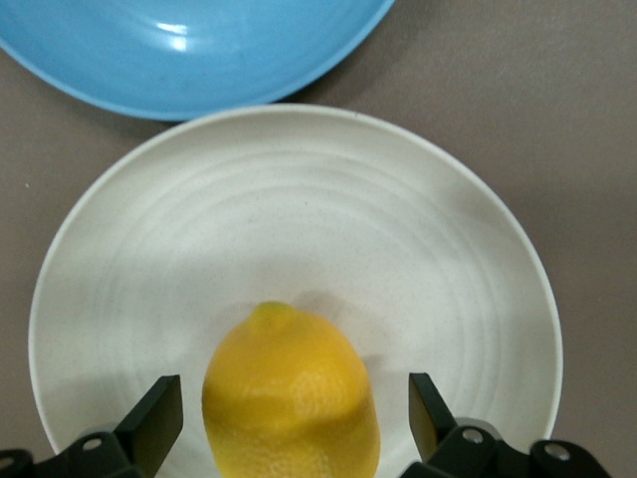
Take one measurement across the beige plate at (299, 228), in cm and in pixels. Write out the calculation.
Physical size ≈ 20.3 cm
Opposite edges: (35, 291), (551, 291)
Size in pixels = 551 - 35 = 516 px
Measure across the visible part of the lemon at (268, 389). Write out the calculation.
Physical size ≈ 6.5 cm
Opposite edges: (202, 389), (371, 389)
Size in pixels = 371 - 202 = 169 px
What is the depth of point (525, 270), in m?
0.148
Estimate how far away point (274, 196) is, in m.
0.168
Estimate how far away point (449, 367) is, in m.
0.177
